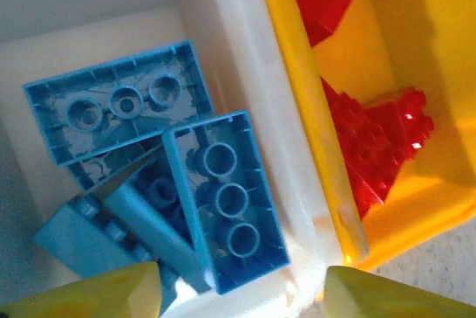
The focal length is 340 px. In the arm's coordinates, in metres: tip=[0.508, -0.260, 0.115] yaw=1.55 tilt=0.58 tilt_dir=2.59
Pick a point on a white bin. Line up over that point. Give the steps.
White bin: at (246, 53)
Where the gripper would land: (213, 252)
Gap right in the picture ≈ 0.009 m
Gap up in the picture ≈ 0.071 m
Picture right, in the arm's axes = (cos(yaw), sin(yaw)) = (cos(1.55), sin(1.55)) = (0.021, 1.000)
Picture up, in the arm's axes = (-sin(yaw), cos(yaw)) = (-1.000, 0.021)
Move = gap right × picture right + gap up × picture up = 0.009 × (0.021, 1.000) + 0.071 × (-1.000, 0.021) = (-0.071, 0.010) m
Goal = tip + move = (0.508, -0.260) + (-0.071, 0.010) = (0.437, -0.250) m
Distance to move = √((-0.071)² + 0.010²) = 0.072 m
Already lined up (within 0.02 m)? 0.072 ≥ 0.02, so no
